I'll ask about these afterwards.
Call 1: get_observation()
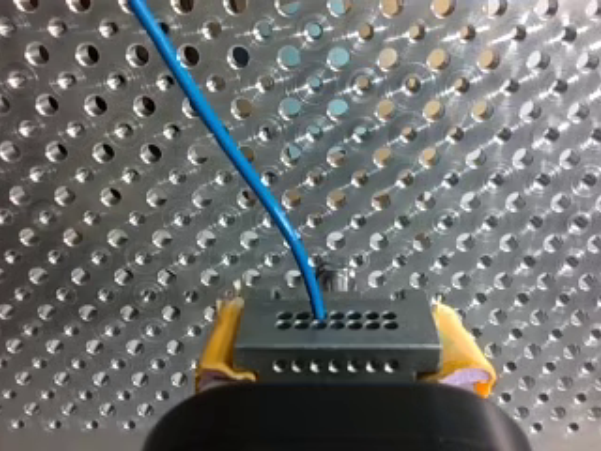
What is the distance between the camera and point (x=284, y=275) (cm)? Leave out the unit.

27.2

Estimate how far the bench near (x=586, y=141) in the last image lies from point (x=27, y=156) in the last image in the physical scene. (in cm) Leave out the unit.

24.2

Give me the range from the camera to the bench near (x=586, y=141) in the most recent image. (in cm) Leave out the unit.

24.0

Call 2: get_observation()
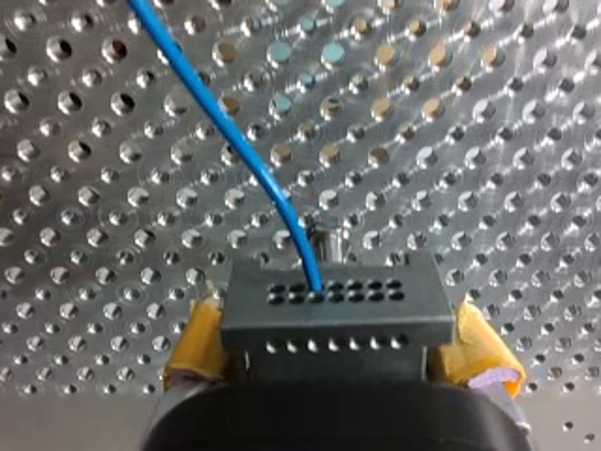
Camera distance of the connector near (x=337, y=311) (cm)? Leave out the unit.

10.6

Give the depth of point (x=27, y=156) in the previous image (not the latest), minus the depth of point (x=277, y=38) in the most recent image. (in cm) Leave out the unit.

4.1

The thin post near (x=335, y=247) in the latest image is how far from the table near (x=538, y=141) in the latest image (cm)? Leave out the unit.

9.5

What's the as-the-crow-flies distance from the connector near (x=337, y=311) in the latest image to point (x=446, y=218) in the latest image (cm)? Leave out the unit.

15.5

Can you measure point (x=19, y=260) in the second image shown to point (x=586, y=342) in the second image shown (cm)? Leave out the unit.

27.6

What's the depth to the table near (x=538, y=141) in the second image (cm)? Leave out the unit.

23.0

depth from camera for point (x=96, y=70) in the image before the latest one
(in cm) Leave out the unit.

23.7

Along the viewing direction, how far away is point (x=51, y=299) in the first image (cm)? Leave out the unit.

28.2

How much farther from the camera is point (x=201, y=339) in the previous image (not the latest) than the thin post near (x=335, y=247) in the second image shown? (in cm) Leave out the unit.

4.2

